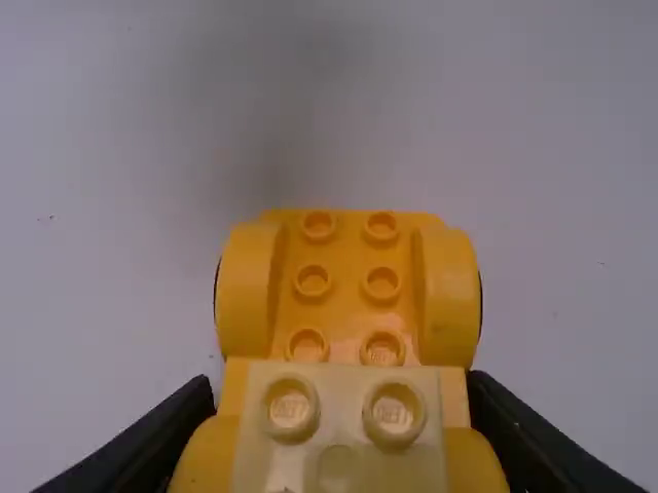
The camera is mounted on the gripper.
**Compared with point (554, 64), is the cream brick at (334, 465) farther from the camera?**
no

**Does point (255, 421) sit beyond the 0.04 m mark from the camera?**
yes

**From the camera, how far is point (196, 454) in m? Leave out the unit.**
0.064

**Tell me the distance from the viewpoint to point (234, 458). Give it in m. Leave out the unit.**
0.064

**How far would I have to move to get from point (255, 421) to the cream brick at (334, 465) in a straight line in m? Leave out the unit.**
0.015

